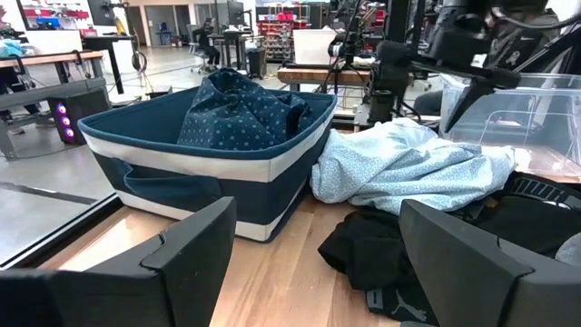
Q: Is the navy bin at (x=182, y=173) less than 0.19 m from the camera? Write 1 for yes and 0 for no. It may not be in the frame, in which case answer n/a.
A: 0
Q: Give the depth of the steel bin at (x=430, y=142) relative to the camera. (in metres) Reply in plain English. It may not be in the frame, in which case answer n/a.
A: n/a
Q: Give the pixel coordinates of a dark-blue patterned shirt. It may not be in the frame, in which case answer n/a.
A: (x=241, y=114)
